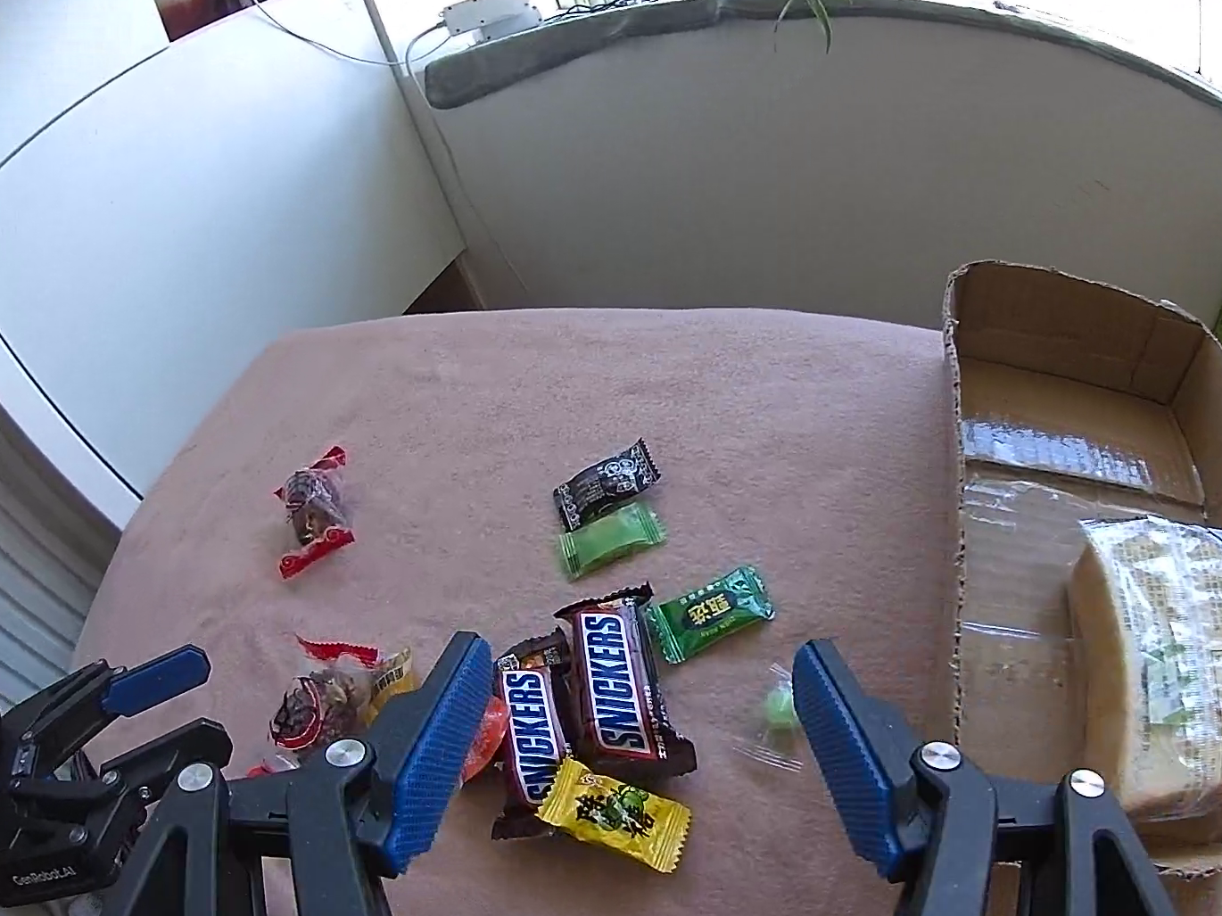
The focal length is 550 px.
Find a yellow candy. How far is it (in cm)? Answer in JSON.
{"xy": [617, 811], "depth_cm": 15.2}
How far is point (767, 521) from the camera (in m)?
0.233
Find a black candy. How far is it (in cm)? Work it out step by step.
Pixel: (607, 484)
Edge pixels: (559, 513), (653, 461)
Apparent size = sqrt((653 - 559)^2 + (513 - 461)^2) = 107 px
Actual size ≈ 5.1 cm
Depth = focal length * actual size / apparent size = 550 * 5.1 / 107 = 26.2 cm
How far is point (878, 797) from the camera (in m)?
0.067
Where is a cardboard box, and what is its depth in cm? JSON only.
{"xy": [955, 439], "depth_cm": 16.5}
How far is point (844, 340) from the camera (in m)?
0.288
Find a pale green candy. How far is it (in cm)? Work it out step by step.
Pixel: (612, 540)
Edge pixels: (562, 558), (657, 519)
Apparent size = sqrt((657 - 562)^2 + (558 - 519)^2) = 103 px
Actual size ≈ 4.6 cm
Depth = focal length * actual size / apparent size = 550 * 4.6 / 103 = 24.6 cm
